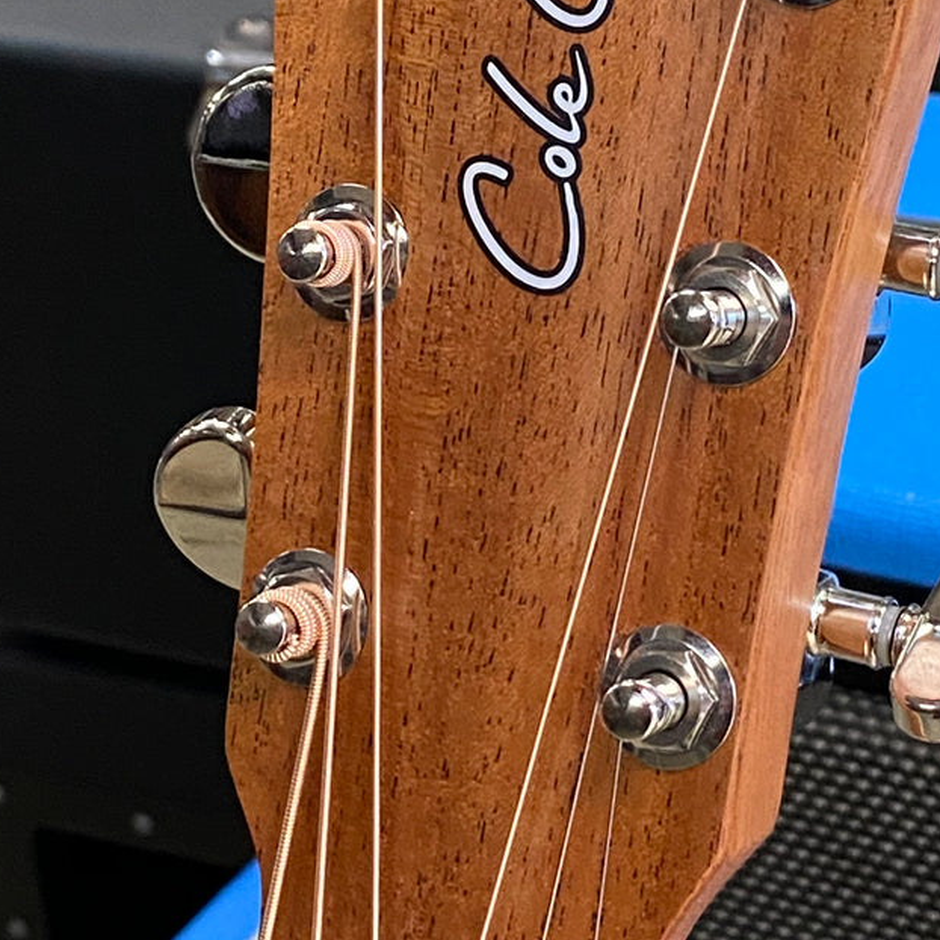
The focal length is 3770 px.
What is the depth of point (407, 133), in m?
0.443
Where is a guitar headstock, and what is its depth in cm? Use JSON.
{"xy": [588, 259], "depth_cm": 43.8}
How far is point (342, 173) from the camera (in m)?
0.449
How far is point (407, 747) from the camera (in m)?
0.452
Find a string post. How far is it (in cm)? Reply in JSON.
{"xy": [668, 697], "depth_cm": 43.2}
